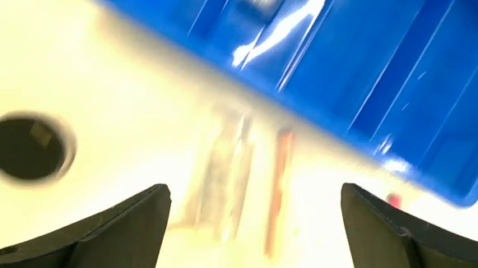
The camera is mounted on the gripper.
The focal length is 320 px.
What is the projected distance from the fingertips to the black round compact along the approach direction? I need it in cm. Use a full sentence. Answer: The gripper's remaining advance to be level with the black round compact is 10.9cm.
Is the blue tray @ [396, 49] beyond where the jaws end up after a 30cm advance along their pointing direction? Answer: No.
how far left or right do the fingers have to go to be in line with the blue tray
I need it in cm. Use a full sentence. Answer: Compared with the fingertips, the blue tray sits off to the side by 12.9cm right.
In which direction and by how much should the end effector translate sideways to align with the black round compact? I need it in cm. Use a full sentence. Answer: For the fingers to line up with the black round compact, the hand should shift 20.6cm left.
